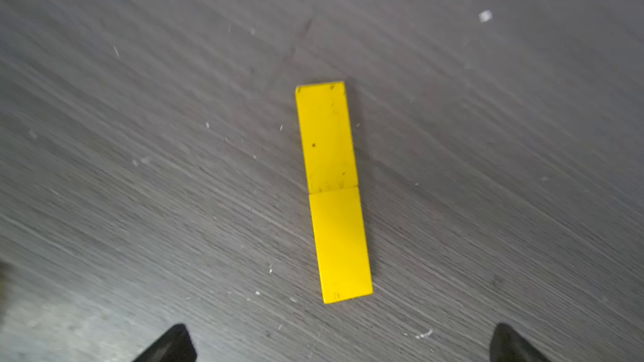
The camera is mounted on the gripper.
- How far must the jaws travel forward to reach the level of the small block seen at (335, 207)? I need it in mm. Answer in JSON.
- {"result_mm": 85}
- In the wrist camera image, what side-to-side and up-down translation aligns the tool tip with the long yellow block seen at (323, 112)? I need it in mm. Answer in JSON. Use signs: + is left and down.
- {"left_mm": 16, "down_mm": -32}
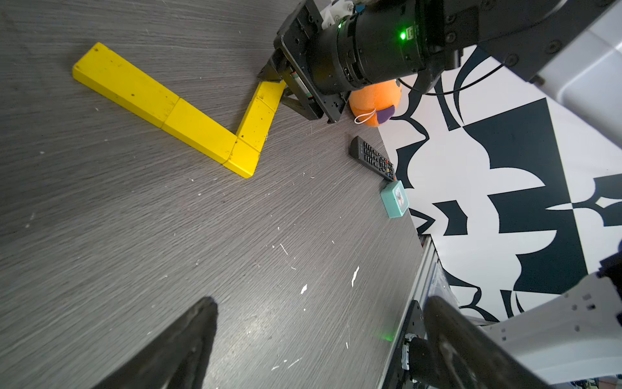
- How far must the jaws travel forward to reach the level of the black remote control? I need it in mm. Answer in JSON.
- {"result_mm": 355}
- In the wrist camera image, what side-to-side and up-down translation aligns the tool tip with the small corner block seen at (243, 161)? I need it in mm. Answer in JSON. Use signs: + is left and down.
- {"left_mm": 79, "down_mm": -5}
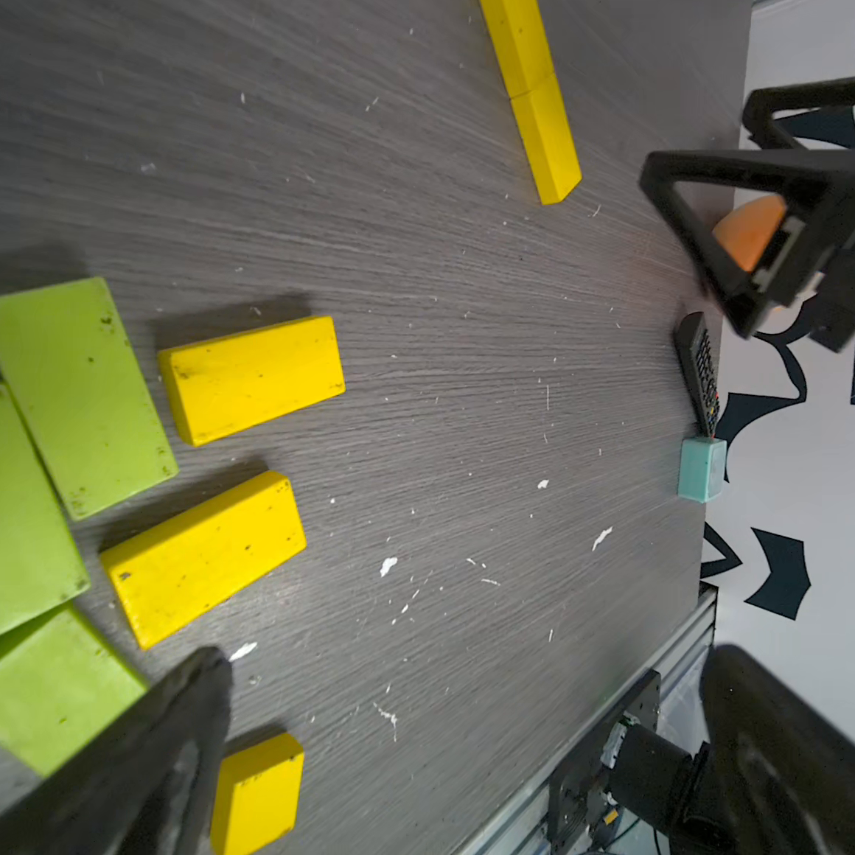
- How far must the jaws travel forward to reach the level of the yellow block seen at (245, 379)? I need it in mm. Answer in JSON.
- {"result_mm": 94}
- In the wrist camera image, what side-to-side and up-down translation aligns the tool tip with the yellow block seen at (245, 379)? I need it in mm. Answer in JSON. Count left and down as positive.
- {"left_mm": 74, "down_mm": -16}
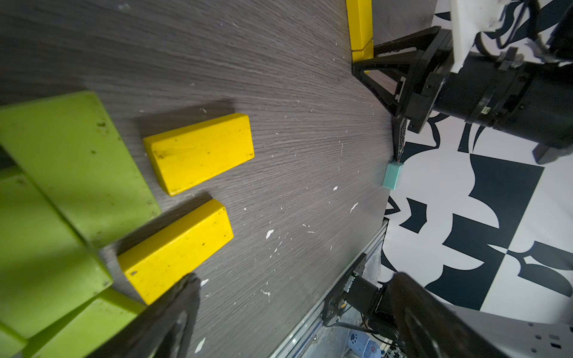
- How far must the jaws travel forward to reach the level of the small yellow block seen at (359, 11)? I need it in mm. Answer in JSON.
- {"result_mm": 194}
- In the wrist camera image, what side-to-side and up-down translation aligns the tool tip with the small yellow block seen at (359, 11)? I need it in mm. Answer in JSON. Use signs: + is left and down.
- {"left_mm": -70, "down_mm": -134}
